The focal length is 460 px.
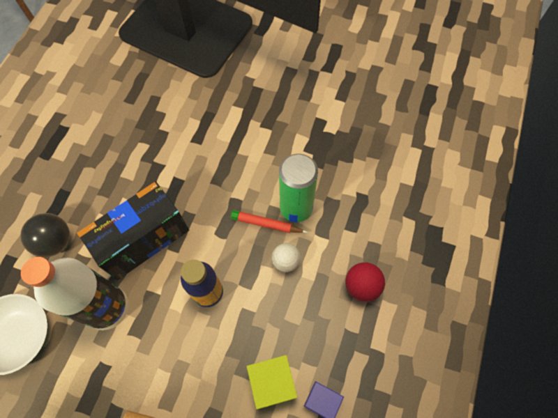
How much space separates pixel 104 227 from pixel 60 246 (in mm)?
91

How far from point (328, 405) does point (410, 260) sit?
0.809 feet

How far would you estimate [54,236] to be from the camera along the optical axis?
66.8 centimetres

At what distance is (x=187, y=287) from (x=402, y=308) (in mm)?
314

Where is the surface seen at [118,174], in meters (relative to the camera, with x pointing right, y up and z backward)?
(-0.269, 0.058, -0.766)

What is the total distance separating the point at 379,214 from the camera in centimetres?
73.3

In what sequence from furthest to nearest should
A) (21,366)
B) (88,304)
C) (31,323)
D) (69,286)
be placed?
(31,323) → (21,366) → (88,304) → (69,286)

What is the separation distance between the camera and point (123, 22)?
895mm

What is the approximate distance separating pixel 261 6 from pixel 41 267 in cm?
50.3

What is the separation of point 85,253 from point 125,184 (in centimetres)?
12.8

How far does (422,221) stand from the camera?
727mm

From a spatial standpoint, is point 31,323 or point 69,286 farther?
point 31,323

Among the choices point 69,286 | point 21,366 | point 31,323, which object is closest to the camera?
point 69,286

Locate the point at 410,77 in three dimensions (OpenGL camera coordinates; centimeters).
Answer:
(24.0, 24.0, -83.6)

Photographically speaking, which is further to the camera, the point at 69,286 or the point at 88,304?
the point at 88,304

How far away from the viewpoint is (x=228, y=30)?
871mm

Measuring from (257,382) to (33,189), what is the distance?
1.602 feet

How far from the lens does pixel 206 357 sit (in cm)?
65.1

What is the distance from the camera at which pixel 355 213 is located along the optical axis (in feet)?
2.408

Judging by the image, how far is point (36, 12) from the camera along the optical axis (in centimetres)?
217.2

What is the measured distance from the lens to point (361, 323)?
0.667 meters

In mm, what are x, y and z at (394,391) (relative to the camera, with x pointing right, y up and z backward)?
(159, -252, -631)

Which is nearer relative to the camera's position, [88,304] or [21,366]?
[88,304]
